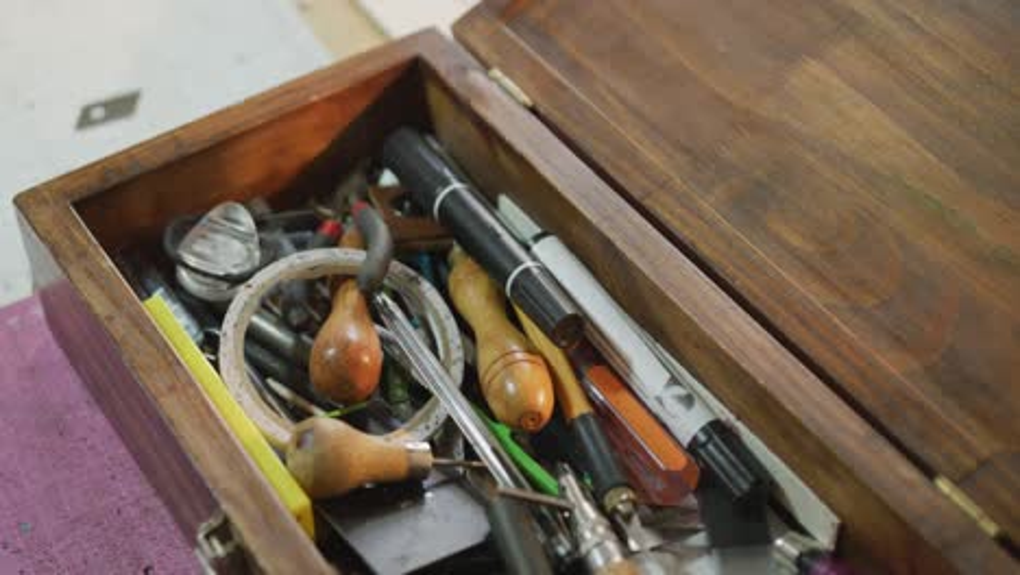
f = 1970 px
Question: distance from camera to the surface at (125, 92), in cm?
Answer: It's 100.3 cm away.

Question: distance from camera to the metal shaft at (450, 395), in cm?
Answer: It's 74.0 cm away.

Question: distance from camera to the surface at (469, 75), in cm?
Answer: It's 80.2 cm away.

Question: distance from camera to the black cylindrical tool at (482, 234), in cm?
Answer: It's 77.5 cm away.

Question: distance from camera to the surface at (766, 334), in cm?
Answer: It's 71.5 cm away.

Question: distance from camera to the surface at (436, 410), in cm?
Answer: It's 74.7 cm away.

